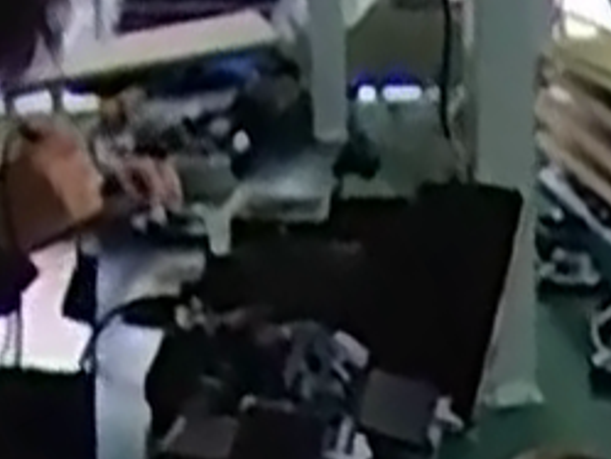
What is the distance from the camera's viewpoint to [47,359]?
1.909 metres

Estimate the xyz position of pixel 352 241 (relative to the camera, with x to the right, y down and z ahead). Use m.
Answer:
(0.033, 0.009, 1.258)

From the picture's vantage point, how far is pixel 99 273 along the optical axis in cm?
173.1

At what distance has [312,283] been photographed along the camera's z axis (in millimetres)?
1245

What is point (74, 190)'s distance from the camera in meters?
1.602

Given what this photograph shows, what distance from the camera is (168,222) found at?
1.718 metres

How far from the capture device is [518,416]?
48.36 inches

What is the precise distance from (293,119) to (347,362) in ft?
3.325

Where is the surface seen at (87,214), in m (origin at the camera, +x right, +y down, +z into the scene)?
(-0.200, -0.013, 1.669)

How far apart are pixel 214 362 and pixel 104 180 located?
55.6 centimetres

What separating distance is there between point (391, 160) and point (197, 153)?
0.708 m

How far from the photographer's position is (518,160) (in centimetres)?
125.8

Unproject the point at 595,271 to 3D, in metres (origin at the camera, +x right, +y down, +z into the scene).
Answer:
(0.249, 0.036, 1.539)

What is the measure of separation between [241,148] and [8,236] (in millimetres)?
485

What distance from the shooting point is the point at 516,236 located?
116.6cm

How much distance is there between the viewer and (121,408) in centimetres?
123.9
